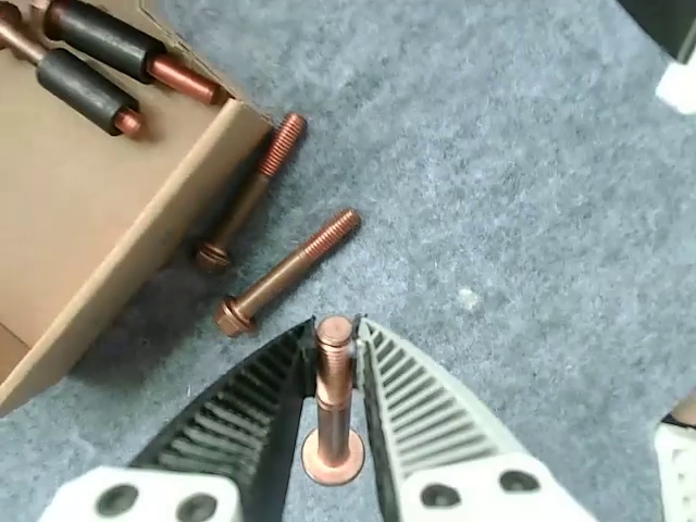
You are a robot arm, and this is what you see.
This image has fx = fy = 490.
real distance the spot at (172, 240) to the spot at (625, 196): 19 cm
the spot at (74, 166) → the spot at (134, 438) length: 13 cm
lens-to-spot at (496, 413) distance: 22 cm
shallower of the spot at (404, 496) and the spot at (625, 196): the spot at (404, 496)
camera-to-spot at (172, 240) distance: 20 cm
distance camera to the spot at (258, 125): 19 cm
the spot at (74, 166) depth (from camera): 21 cm
